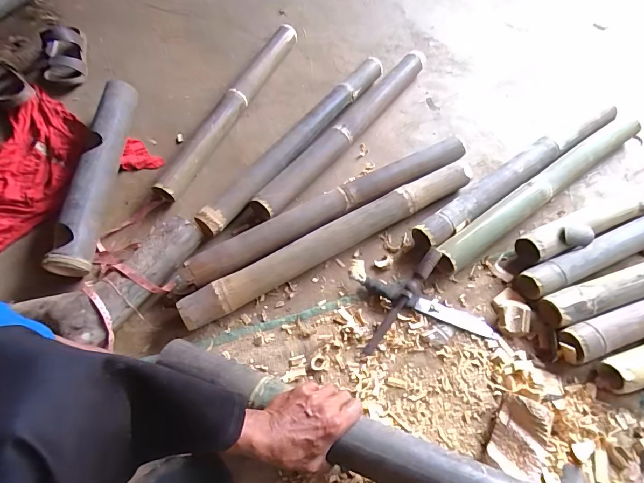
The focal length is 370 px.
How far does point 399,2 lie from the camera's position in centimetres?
112.0

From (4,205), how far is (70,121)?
0.274 metres

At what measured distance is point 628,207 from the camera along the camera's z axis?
733 mm

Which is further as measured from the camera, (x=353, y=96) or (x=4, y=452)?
(x=353, y=96)

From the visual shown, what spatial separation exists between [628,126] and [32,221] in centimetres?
130.6

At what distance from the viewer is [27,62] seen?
1.078m

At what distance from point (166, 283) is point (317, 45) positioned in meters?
0.795

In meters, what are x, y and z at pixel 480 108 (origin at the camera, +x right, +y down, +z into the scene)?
(0.401, -0.337, 0.945)

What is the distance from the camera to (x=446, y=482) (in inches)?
18.35

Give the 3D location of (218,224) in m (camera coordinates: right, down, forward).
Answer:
(-0.206, -0.034, 0.749)

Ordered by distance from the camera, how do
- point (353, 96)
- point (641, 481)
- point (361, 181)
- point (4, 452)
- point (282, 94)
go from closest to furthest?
point (4, 452) → point (641, 481) → point (361, 181) → point (353, 96) → point (282, 94)

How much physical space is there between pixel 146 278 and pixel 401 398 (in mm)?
488

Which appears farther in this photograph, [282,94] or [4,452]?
[282,94]

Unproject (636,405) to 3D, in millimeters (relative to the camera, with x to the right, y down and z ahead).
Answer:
(501, 261, 597)

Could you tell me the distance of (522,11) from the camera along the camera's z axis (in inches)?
43.13

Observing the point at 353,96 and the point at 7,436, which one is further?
the point at 353,96

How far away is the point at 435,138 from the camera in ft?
2.965

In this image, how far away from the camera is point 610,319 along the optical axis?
0.637 metres

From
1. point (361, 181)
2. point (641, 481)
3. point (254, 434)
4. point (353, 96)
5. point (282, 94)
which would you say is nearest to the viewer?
point (254, 434)

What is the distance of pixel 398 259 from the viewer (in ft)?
2.506

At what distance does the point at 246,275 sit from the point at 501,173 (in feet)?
1.843

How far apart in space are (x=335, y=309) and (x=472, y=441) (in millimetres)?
304

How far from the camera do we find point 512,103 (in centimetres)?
94.8
